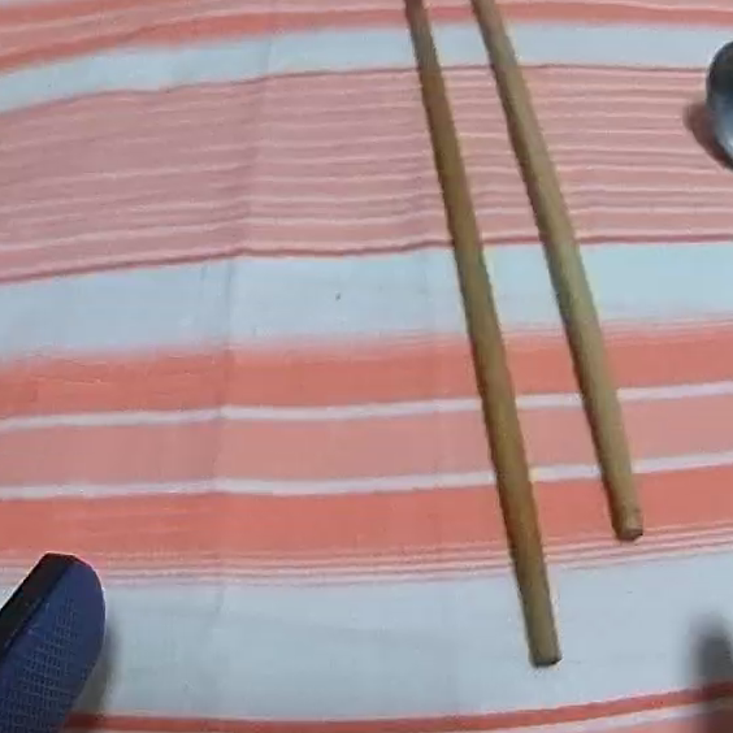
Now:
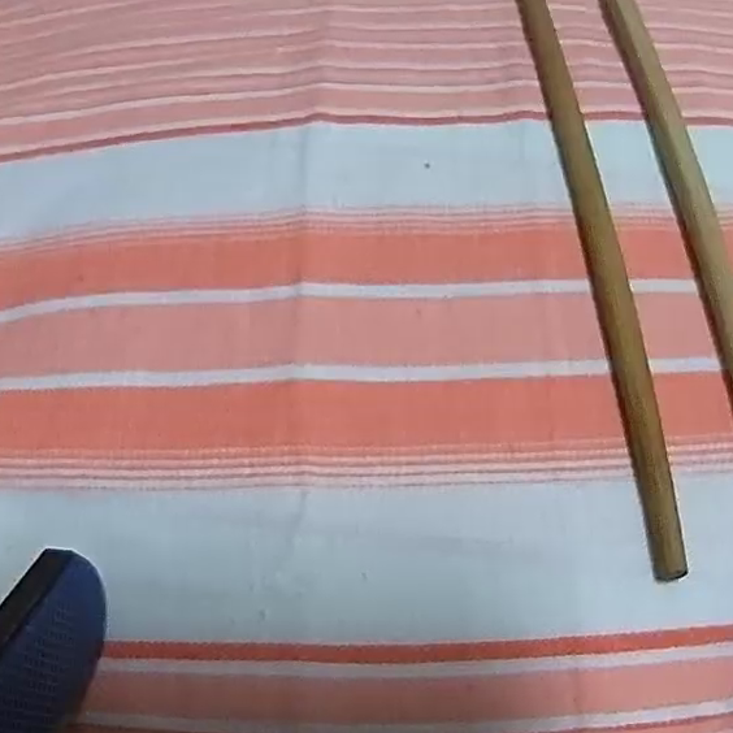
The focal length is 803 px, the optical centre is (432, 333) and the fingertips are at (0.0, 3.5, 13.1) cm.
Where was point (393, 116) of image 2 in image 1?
[310, 248]
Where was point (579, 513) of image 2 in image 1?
[462, 607]
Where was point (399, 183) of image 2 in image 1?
[313, 313]
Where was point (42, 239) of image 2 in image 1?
[1, 362]
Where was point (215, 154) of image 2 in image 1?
[152, 285]
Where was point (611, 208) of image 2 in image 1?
[503, 330]
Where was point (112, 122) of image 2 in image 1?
[64, 254]
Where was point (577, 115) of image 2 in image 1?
[477, 241]
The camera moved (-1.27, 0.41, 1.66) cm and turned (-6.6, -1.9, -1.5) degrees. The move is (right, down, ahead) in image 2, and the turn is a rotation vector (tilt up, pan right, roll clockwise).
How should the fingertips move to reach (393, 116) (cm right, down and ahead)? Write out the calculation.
Match in image 1: (310, 248)
Lens distortion: small
Without the rotation = (310, 248) rotated by (6.6, 1.9, 1.5) degrees = (339, 151)
Shift in x = 339 - 393 = -54 px
Pixels from centre = 339 - 432 = -93 px
Depth = (focal length · move right - pixels from centre · move ahead) / shift = (803 · (-1.27) - (-93) · 1.66) / (-54) = (-1019.81 - (-154.38)) / (-54) = -865.43 / (-54) = 16.0 cm
Right of the camera = (x - centre x) · depth / focal length = (393 - 432) · 16.0 / 803 = -0.8 cm
Down from the camera = (y - centre y) · depth / focal length = (116 - 333) · 16.0 / 803 = -4.3 cm
Offset = (right, down, depth) - fingertips = (-0.8, -4.3, 16.0) - (0.0, 3.5, 13.1) = (-0.8, -7.8, 2.9) cm
If I closed now, would that point be between the fingertips? no
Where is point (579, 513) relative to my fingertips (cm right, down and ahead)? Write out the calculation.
Match in image 1: (462, 607)
Lens distortion: small
Without the rotation = (462, 607) rotated by (6.6, 1.9, 1.5) degrees = (482, 509)
Shift in x = 482 - 579 = -97 px
Pixels from centre = 482 - 432 = 50 px
Depth = (focal length · move right - pixels from centre · move ahead) / shift = (803 · (-1.27) - 50 · 1.66) / (-97) = (-1019.81 - 83) / (-97) = -1102.81 / (-97) = 11.4 cm
Right of the camera = (x - centre x) · depth / focal length = (579 - 432) · 11.4 / 803 = 2.1 cm
Down from the camera = (y - centre y) · depth / focal length = (513 - 333) · 11.4 / 803 = 2.6 cm
Offset = (right, down, depth) - fingertips = (2.1, 2.6, 11.4) - (0.0, 3.5, 13.1) = (2.1, -0.9, -1.7) cm
If I closed now, would that point be between the fingertips? maybe
